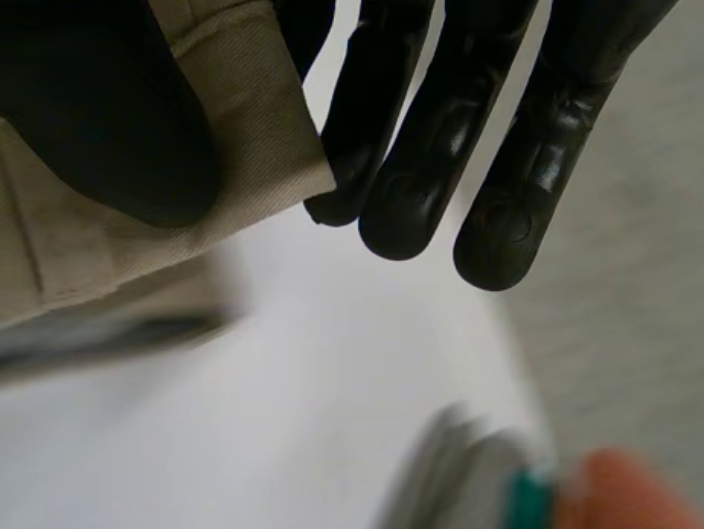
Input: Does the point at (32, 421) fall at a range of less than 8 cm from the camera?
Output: nope
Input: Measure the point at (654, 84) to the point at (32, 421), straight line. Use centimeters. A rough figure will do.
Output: 57 cm
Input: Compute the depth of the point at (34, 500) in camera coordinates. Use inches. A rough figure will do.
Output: 6 in
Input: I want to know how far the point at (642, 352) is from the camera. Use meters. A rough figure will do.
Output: 0.63 m
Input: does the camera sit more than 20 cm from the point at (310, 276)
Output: yep
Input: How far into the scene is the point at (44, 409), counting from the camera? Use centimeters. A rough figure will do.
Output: 16 cm
